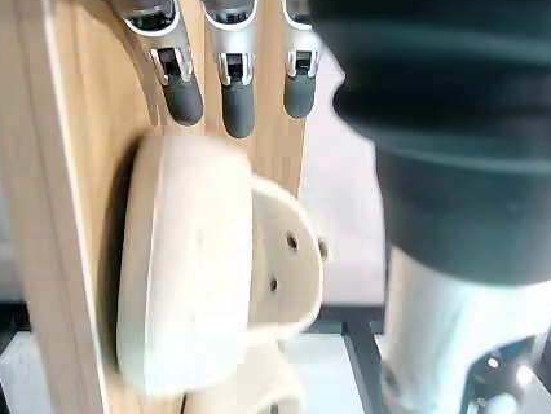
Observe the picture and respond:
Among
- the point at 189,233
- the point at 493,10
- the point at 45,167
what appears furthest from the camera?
the point at 189,233

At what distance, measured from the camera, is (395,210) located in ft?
0.207

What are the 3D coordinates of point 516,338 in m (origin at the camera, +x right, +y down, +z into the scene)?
(0.037, 0.020, 0.064)

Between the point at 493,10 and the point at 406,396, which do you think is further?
the point at 406,396

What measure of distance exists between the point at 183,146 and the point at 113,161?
17 mm

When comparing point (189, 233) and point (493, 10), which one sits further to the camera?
point (189, 233)

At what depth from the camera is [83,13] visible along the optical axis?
65 millimetres

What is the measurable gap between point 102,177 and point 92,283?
0.074 ft

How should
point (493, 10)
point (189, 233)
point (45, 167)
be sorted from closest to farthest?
point (493, 10)
point (45, 167)
point (189, 233)

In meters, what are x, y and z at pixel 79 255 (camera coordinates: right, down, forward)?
(-0.039, 0.009, 0.075)

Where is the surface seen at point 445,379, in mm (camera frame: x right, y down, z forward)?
(28, 29, 69)

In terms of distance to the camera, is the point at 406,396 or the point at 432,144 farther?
the point at 406,396

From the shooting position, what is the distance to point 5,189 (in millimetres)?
67

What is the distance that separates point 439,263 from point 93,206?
64 mm

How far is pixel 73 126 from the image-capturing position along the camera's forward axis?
0.216ft

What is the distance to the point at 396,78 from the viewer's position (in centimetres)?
5.3

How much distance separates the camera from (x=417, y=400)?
0.074 metres

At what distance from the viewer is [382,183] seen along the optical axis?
0.214 feet

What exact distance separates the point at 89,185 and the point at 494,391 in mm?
80

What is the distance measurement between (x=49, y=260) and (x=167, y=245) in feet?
0.076

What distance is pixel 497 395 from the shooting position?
0.224 ft

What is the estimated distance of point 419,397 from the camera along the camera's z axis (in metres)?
0.073
